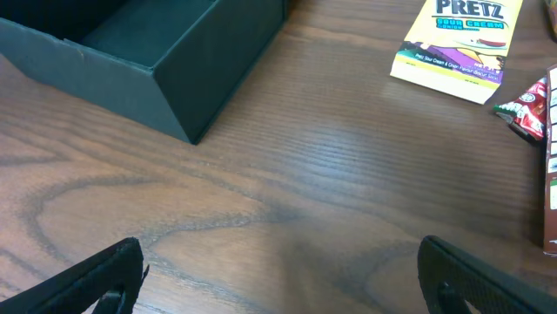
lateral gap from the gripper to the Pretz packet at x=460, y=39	153 millimetres to the right.
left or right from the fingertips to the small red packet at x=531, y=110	Right.
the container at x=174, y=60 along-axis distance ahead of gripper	108 millimetres.
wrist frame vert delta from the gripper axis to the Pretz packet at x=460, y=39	62 millimetres up.
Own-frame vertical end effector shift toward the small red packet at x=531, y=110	Up.
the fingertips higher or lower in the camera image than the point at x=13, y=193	Lower.
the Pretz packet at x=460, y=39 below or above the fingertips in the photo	Above.
